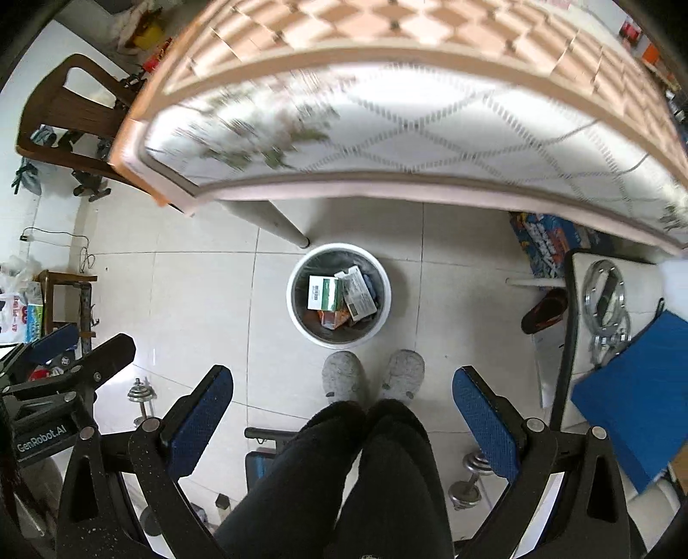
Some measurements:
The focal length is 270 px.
**Question:** whats closer to the camera the point at (339,84) or the point at (541,342)
**Answer:** point at (339,84)

**Question:** Please estimate how far the point at (198,244) lies from the point at (541,342). Use centimetres. Just the number.
**Answer:** 140.5

**Question:** What's the extra depth of the point at (198,244) beyond the point at (193,147) (centimetres)? Just the number.
**Answer:** 79.6

**Question:** Where along the depth axis is the point at (507,260), counting from the camera (centimetres)? Just the number.
**Answer:** 80.0

**Question:** What's the depth of the point at (432,108) in this frame (centimetres)? Just the number.
**Answer:** 14.9

**Question:** distance from the point at (193,147) to the point at (432,108) (centimetres)? Just the number.
**Answer:** 21.6

